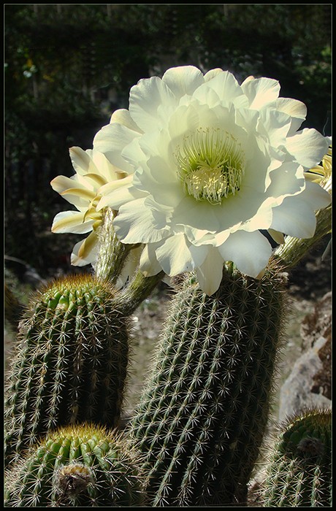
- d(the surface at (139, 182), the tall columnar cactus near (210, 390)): 6.7 inches
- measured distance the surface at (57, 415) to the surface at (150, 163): 8.2 inches
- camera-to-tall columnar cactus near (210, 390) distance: 25.2 inches
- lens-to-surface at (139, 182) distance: 23.0 inches
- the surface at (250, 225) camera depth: 22.6 inches
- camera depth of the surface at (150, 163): 23.2 inches
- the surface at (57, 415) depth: 25.6 inches
